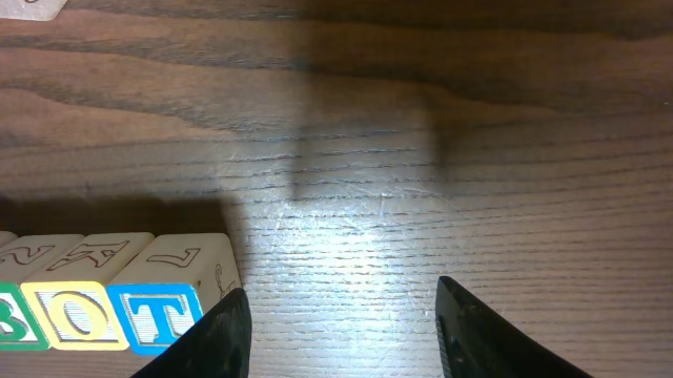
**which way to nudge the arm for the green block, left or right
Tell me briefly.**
Left, that's it.

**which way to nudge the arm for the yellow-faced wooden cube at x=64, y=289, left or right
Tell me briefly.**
Left, that's it.

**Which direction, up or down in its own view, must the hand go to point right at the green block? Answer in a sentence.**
That's a move down.

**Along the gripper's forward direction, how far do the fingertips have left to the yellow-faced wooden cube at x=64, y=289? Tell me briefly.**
0.5 inches more.

